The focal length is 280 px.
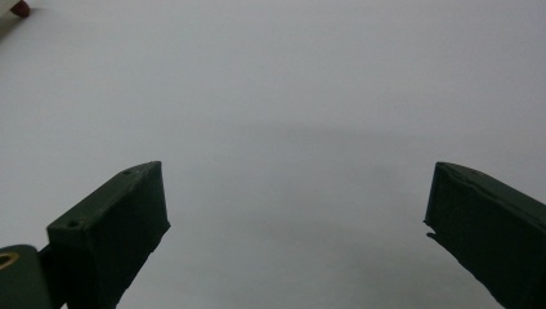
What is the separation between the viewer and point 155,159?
172 mm

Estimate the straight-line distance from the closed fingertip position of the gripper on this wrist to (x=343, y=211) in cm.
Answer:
4.5

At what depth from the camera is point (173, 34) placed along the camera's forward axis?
249 mm

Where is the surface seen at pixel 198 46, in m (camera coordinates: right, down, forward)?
(-0.061, -0.089, 0.232)

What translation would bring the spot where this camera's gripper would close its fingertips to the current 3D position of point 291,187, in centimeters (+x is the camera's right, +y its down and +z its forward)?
(0.1, 1.1, 3.9)

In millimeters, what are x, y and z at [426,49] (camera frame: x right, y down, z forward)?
(110, -74, 198)

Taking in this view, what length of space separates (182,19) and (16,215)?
0.657 feet

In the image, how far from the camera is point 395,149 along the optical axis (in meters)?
0.157

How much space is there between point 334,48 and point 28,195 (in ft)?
0.733

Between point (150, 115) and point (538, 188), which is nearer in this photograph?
point (538, 188)

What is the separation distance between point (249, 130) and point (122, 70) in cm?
13.2

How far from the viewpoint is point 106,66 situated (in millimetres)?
235

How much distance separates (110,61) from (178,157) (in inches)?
5.28

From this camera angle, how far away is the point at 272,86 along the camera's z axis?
194mm

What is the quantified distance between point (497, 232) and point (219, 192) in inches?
4.72

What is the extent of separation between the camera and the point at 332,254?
0.129 metres

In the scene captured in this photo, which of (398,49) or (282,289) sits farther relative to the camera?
(398,49)

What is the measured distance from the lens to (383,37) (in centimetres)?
21.0

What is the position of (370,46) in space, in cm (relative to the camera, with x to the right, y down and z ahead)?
(7.2, -7.9, 20.5)

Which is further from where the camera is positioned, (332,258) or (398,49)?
(398,49)

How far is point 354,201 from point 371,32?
0.142 meters

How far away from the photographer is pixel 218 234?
140mm

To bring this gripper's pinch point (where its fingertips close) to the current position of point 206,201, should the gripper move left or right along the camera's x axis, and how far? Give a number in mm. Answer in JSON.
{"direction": "left", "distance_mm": 44}

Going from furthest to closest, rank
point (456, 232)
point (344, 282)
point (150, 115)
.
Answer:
point (150, 115) > point (344, 282) > point (456, 232)

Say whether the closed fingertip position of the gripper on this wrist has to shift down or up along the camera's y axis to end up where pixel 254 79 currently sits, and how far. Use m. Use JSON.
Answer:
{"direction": "up", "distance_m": 0.060}

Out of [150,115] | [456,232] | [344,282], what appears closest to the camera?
[456,232]

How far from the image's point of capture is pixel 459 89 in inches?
6.88
